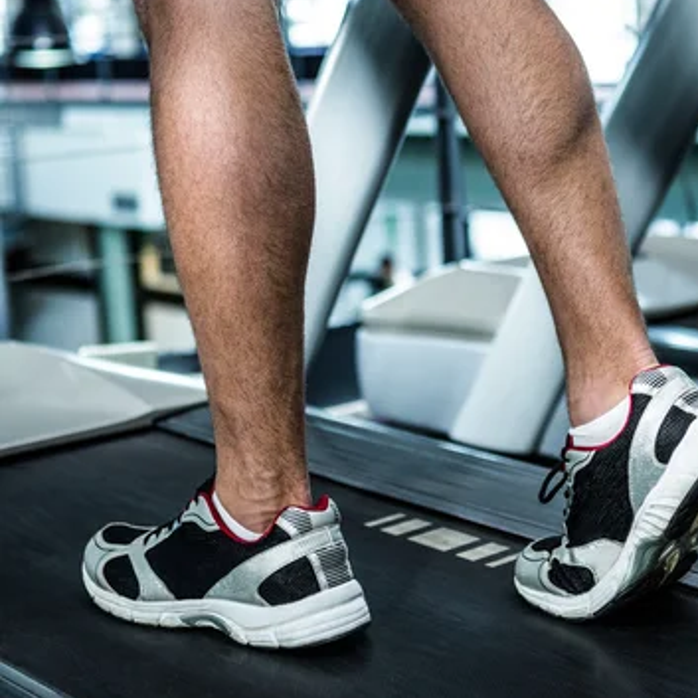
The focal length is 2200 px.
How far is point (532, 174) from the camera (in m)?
1.831
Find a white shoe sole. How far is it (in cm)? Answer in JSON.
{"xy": [250, 615], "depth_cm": 177.2}
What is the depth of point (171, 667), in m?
1.749
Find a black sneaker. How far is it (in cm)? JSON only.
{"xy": [232, 576], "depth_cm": 178.1}
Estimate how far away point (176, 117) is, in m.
1.735
